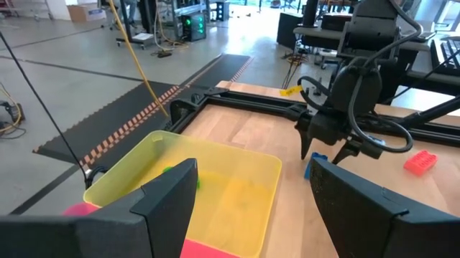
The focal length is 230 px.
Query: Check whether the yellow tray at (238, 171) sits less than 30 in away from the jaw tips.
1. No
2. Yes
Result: 2
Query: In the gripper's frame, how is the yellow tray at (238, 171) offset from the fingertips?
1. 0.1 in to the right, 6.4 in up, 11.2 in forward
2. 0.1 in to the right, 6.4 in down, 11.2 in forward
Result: 2
